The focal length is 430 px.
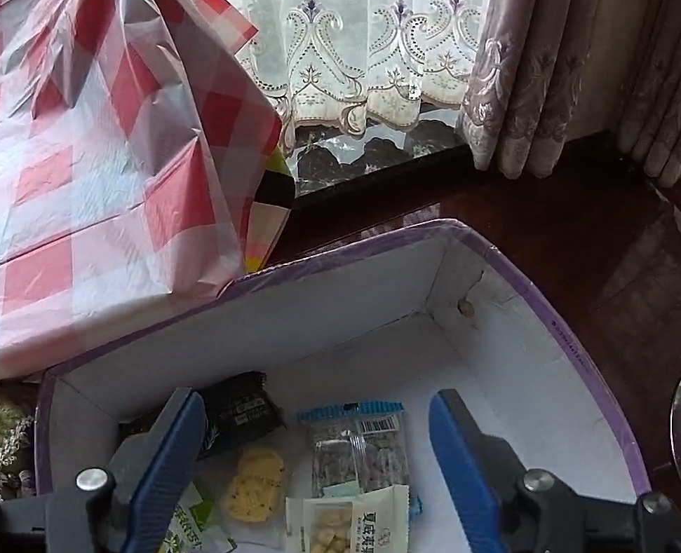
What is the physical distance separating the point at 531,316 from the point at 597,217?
1156mm

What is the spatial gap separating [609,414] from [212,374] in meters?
0.279

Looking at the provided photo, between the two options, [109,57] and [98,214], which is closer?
[98,214]

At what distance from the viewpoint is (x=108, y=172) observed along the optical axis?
278 mm

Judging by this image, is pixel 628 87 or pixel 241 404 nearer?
pixel 241 404

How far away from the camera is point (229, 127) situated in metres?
0.434

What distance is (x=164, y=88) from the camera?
0.845ft

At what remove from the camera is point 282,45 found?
0.810 m

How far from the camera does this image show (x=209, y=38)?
1.166 feet

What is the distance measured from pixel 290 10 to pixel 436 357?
0.802 meters

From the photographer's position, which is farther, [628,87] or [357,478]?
[628,87]

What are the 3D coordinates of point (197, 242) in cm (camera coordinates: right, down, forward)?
(-8.1, -1.9, 23.6)

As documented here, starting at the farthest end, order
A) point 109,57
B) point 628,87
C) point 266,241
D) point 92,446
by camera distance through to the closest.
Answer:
point 628,87 > point 266,241 > point 109,57 > point 92,446

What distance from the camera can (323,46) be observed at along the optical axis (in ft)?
2.898

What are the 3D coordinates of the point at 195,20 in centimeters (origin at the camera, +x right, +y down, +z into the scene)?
(-13.1, -23.9, 33.4)

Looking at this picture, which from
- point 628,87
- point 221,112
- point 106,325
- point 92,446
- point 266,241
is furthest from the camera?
point 628,87

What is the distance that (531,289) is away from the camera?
0.257m

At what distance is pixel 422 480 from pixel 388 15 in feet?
3.051

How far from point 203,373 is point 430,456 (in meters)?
0.182

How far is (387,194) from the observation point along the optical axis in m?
1.173

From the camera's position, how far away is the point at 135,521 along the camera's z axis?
64mm

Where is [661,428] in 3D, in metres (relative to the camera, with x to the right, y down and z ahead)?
(0.766, 0.352, 0.766)

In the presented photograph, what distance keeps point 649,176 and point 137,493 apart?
5.235 ft
